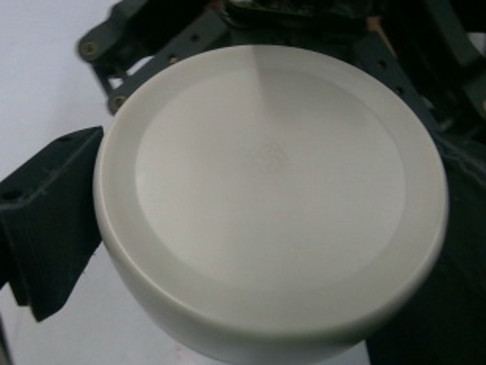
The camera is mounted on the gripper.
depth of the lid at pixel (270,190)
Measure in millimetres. Maybe 73 millimetres.
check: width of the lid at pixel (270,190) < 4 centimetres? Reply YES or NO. NO
